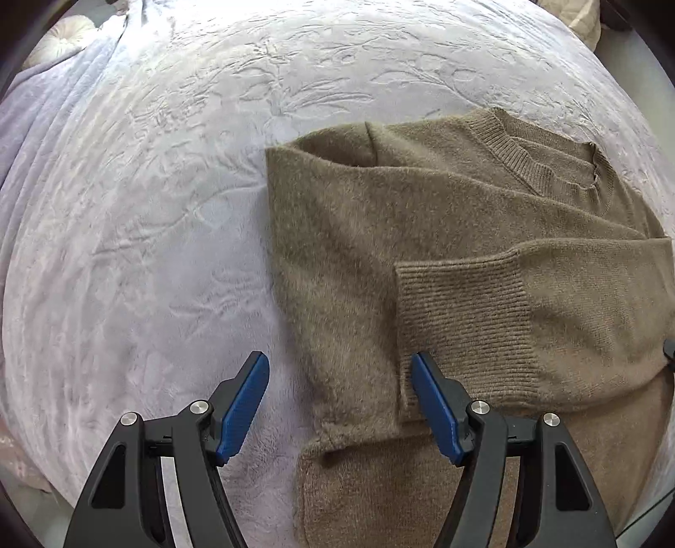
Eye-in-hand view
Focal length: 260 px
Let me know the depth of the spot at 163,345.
6.4 in, roughly.
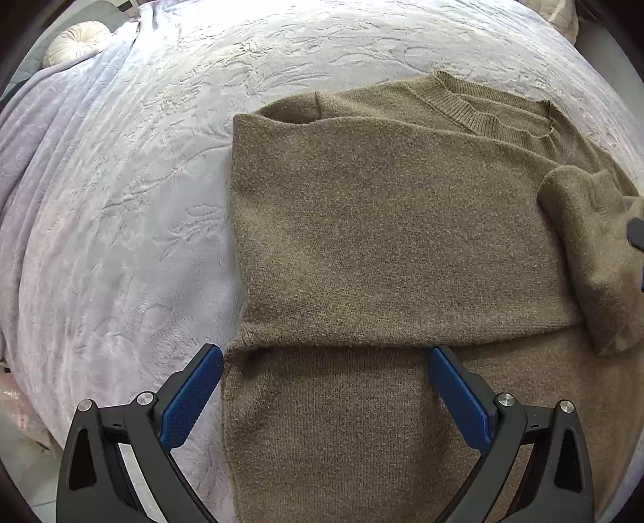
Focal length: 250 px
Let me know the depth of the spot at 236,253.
5.7 in, roughly.
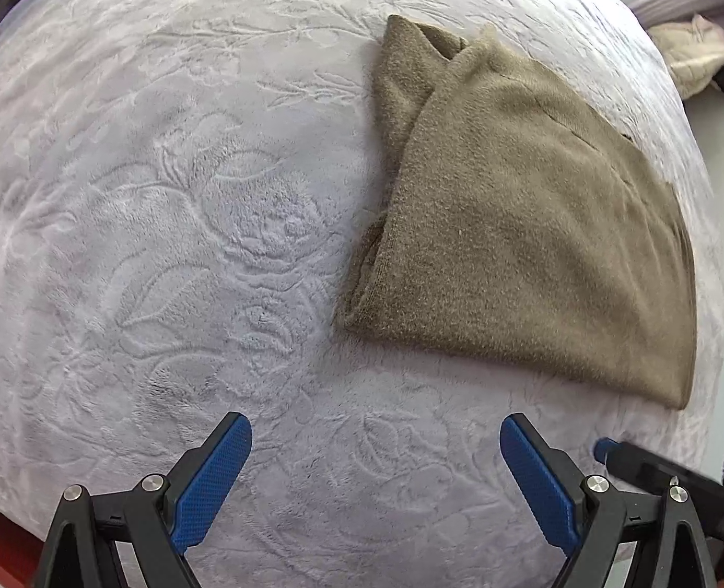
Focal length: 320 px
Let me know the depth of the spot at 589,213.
13.6 in, roughly.
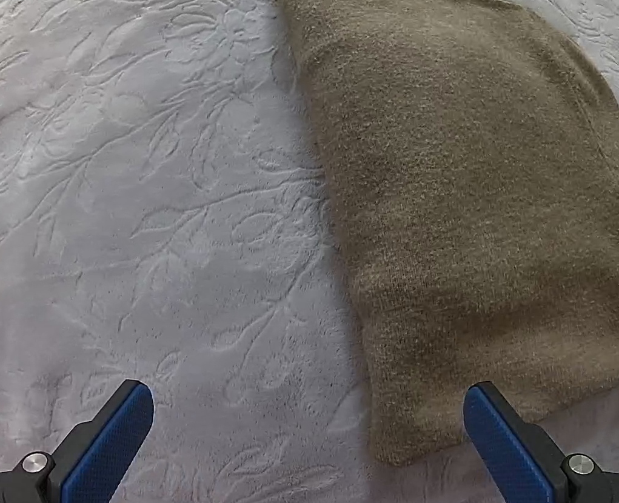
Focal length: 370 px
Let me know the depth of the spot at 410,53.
6.7 in, roughly.
